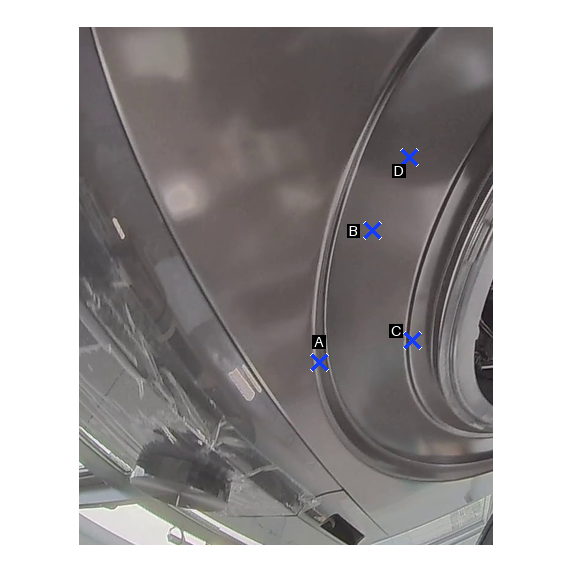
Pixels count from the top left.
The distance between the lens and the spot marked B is 4.7in.
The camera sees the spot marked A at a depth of 5.8in.
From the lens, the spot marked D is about 4.2in away.
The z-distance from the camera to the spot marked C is 6.3in.
